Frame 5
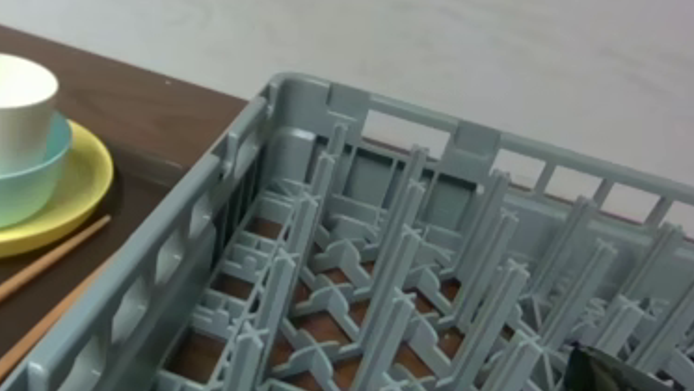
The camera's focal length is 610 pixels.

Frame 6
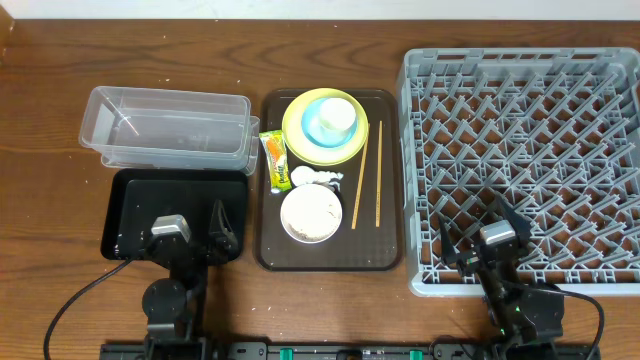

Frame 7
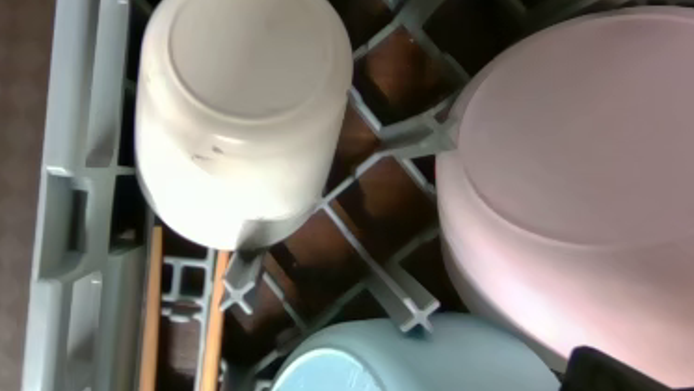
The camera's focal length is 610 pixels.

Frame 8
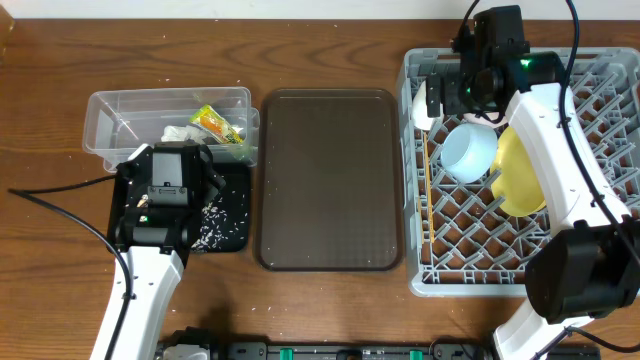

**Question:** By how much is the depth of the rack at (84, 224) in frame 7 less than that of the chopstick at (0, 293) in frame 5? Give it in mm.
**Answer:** 120 millimeters

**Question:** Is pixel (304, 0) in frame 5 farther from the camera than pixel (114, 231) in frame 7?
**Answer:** yep

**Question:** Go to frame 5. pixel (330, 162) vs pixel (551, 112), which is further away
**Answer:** pixel (551, 112)

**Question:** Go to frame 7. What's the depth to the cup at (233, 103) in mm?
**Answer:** 153 millimeters

